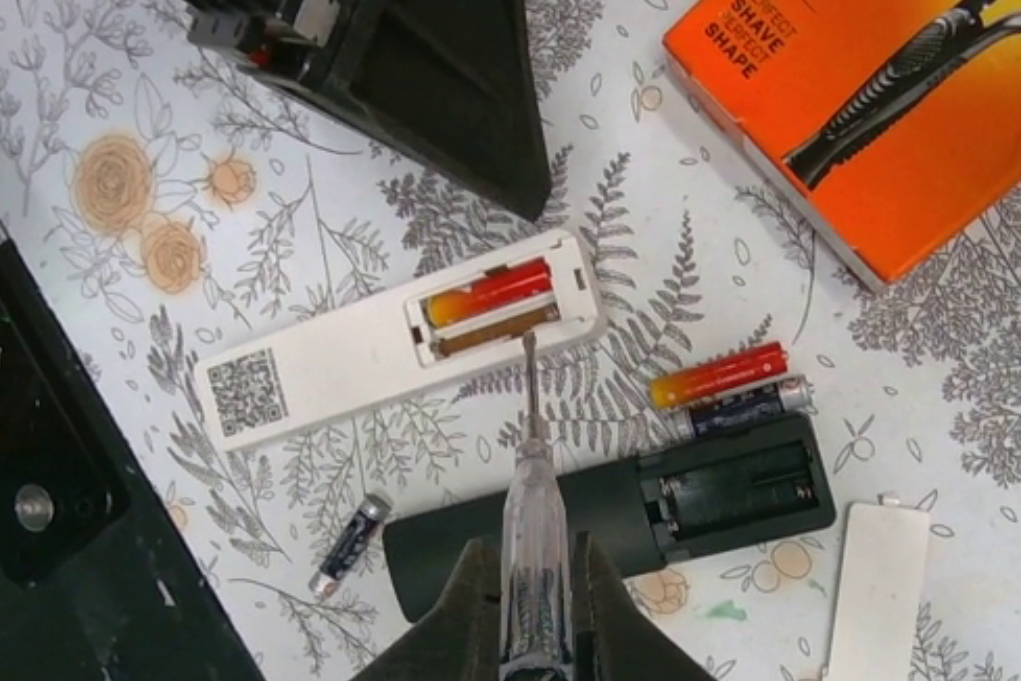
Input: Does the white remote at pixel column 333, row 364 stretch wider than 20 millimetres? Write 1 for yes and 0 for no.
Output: 1
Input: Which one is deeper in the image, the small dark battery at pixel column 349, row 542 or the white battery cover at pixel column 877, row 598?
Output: small dark battery
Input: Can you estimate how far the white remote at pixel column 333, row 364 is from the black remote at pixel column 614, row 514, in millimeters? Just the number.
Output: 108
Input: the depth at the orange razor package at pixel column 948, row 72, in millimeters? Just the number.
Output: 222
